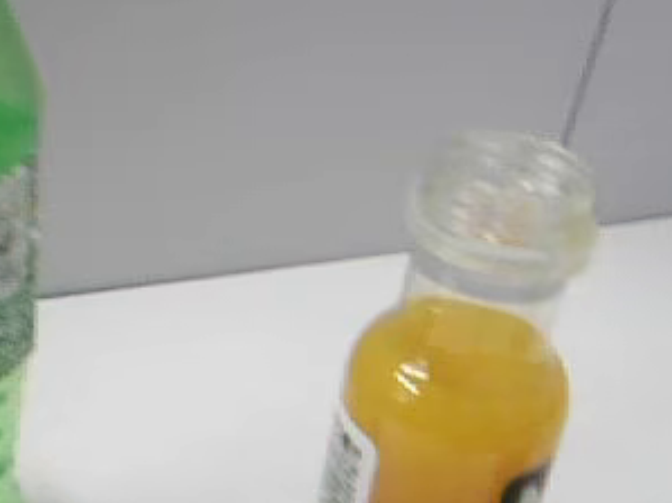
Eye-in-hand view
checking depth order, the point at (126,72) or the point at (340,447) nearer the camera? The point at (340,447)
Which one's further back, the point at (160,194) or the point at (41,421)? The point at (160,194)
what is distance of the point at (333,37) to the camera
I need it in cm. Roughly 51.0 cm
